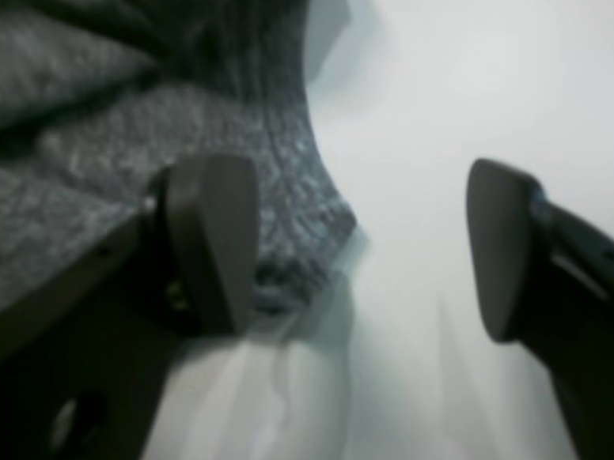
### Which lies at the greater depth: point 197,66 or point 149,363?
A) point 149,363 B) point 197,66
B

### Which lies at the greater depth: point 221,452 or point 527,228?
A) point 527,228 B) point 221,452
B

### What's the depth of point 281,303 in this frame?
A) 6.1 in B) 10.3 in
A

### Tell me the distance from the viewpoint to point 164,429.
A) 3.8 in B) 6.3 in C) 10.6 in
B

### Length of the straight line joining point 527,228 and point 149,363?
A) 2.9 in B) 1.5 in
A

### How much distance lies between point 164,429 and point 221,452, point to point?
A) 0.9 in B) 1.4 in
A

### How far off is point 323,357 from whoever took this picture?
A) 6.4 in B) 12.0 in
A

